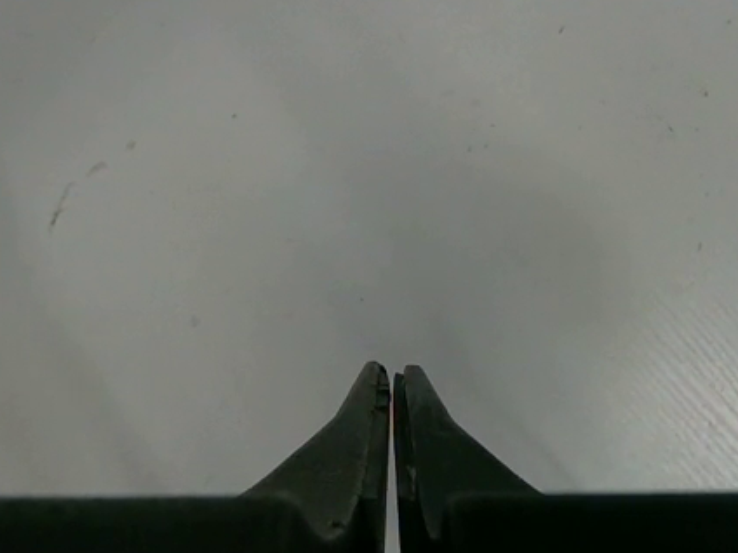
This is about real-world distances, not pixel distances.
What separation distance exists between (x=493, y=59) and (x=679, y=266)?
10.9 centimetres

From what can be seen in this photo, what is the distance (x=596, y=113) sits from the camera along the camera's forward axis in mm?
259

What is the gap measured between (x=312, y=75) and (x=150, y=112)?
83 mm

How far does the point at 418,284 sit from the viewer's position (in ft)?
0.910

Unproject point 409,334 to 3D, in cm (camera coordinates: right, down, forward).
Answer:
(1.7, 2.4, 27.7)

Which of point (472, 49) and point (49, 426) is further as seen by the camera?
point (49, 426)

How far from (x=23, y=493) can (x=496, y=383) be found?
0.237 m

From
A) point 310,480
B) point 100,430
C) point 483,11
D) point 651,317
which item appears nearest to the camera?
point 310,480

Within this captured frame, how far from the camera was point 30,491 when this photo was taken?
0.332 metres

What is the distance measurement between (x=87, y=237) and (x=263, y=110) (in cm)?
10.7

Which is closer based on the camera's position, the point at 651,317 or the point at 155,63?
the point at 651,317

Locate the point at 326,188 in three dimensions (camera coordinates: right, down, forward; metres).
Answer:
(-0.018, -0.038, 0.294)

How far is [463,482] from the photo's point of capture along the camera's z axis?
83 mm

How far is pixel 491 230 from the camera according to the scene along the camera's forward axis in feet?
0.882

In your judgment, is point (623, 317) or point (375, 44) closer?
point (623, 317)

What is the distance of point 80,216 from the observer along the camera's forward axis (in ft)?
1.101

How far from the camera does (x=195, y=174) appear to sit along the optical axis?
1.036ft

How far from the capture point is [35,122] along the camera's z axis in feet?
1.147

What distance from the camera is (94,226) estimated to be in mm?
332

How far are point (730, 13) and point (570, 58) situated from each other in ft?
0.195

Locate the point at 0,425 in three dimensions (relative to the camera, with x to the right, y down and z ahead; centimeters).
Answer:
(-18.0, 7.3, 34.1)

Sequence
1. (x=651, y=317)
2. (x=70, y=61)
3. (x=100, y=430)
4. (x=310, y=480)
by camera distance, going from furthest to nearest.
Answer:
(x=70, y=61)
(x=100, y=430)
(x=651, y=317)
(x=310, y=480)

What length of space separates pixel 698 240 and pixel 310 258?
6.04 inches
